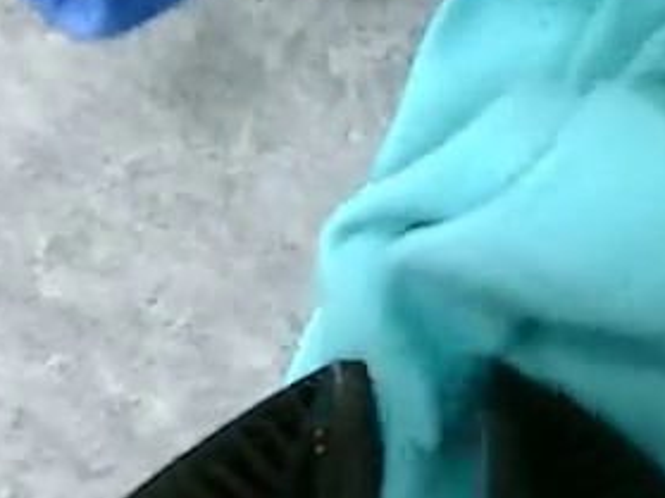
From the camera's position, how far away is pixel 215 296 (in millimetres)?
134

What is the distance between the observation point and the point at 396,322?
0.402 ft

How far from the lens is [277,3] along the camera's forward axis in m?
0.120

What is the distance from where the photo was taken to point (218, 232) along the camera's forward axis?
0.431ft

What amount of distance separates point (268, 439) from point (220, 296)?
26 millimetres

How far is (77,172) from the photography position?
13.0 centimetres

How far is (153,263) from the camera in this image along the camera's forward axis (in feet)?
0.438

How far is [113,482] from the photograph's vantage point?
0.146 m

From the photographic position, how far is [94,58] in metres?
0.124

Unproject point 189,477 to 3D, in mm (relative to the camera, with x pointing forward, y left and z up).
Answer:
(107, 14, -22)

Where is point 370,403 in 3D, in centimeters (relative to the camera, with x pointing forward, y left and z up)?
(12.2, -0.4, -1.7)

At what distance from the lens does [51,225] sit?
5.23 inches

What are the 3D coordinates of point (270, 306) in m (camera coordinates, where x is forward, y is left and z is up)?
(0.134, 0.008, -0.007)
